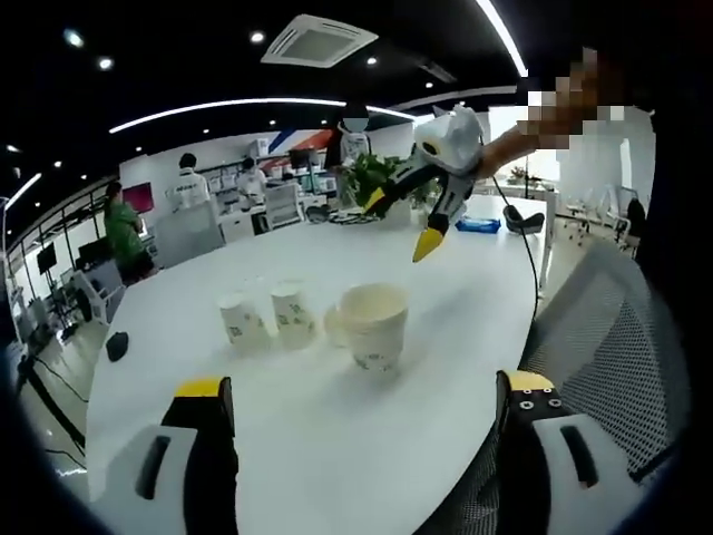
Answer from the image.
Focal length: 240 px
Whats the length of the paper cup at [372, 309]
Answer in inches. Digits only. 3.7
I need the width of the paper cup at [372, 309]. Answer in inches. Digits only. 2.4
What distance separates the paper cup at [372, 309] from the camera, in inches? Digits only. 10.6
